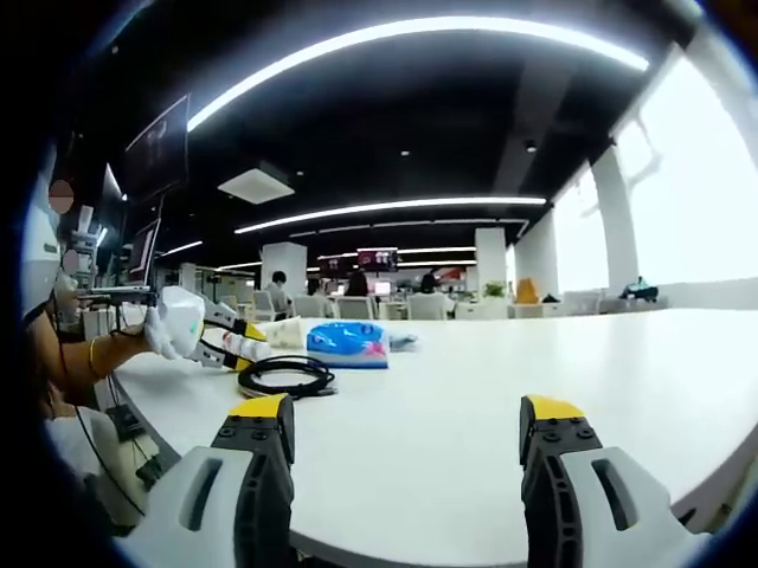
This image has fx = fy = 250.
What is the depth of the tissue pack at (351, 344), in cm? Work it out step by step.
Real span ~ 14.0 cm
Edges: (306, 344), (389, 344)
Span in the image = 389 - 306 = 83 px
Depth = focal length * real span / span in the image = 250 * 14.0 / 83 = 42.2 cm
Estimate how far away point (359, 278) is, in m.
3.522
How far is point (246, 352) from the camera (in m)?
0.335
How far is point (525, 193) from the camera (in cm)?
380.6
